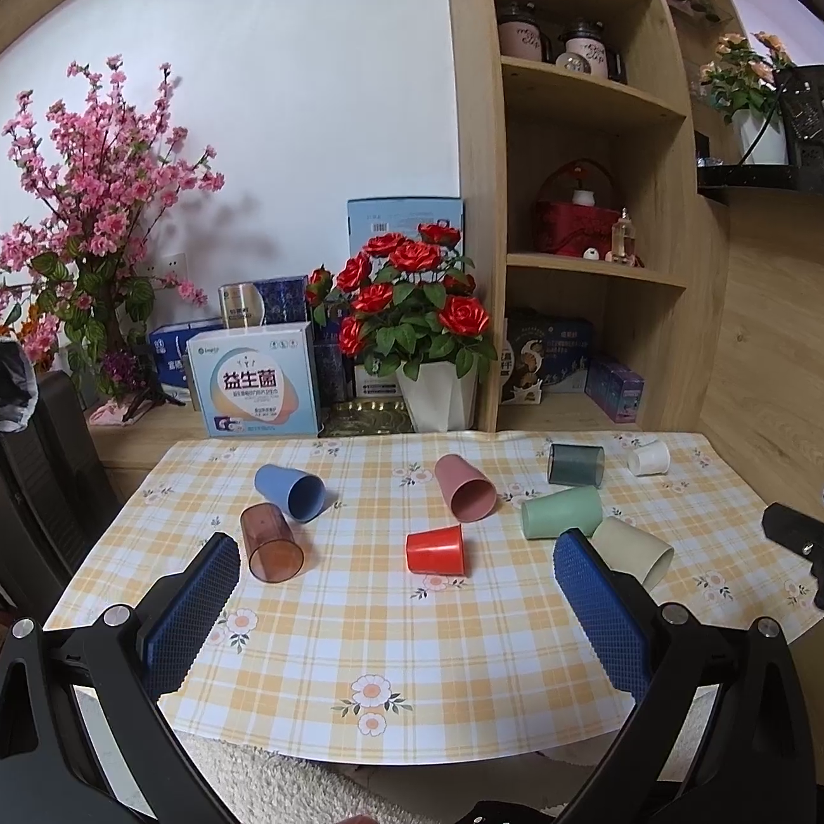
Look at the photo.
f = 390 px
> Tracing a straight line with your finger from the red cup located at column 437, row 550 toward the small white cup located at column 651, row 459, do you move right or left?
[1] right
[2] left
1
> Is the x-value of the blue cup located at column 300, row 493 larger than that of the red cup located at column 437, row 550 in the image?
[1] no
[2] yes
1
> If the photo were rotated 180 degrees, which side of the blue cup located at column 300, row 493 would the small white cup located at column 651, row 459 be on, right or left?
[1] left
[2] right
1
